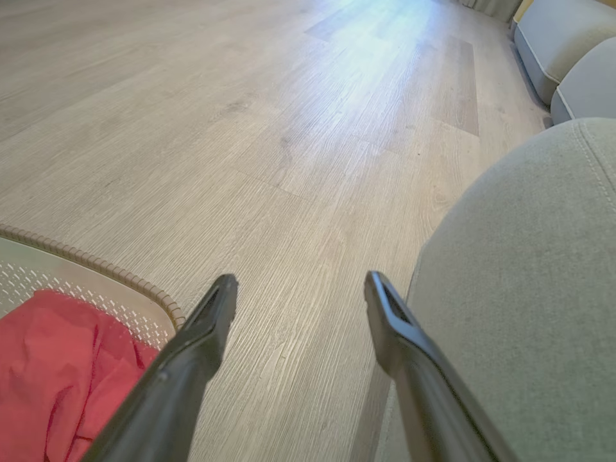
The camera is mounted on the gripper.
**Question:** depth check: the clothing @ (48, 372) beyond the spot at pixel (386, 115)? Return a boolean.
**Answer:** false

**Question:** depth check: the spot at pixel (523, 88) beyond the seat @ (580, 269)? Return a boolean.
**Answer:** true

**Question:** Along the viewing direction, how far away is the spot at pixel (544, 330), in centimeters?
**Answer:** 16.5 cm

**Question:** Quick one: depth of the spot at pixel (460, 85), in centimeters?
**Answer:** 128.6 cm

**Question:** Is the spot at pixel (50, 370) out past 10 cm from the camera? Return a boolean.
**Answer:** true

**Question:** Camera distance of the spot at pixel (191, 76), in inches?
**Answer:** 32.5 in

